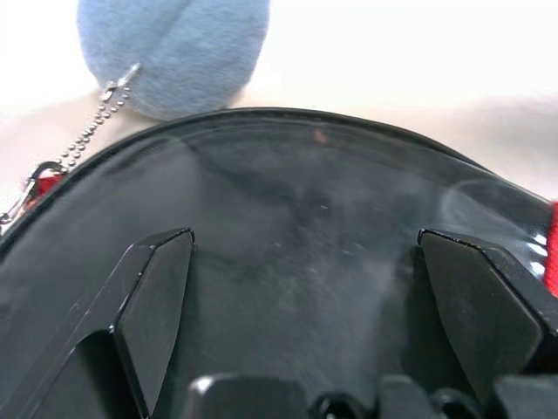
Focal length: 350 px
A string stretched from point x=349, y=311 to the table tennis paddle at x=305, y=236 would measure 2.7 centimetres.
The direct distance between point x=309, y=156 and point x=434, y=242 works out to 6.0 centimetres.
Seen from the camera, point x=349, y=311 lies at a depth of 9.5 centimetres.
From the look of it, point x=336, y=131 is 14.5 centimetres from the camera.
Measured point to point, point x=398, y=340 and point x=319, y=227 are 4.1 centimetres apart.
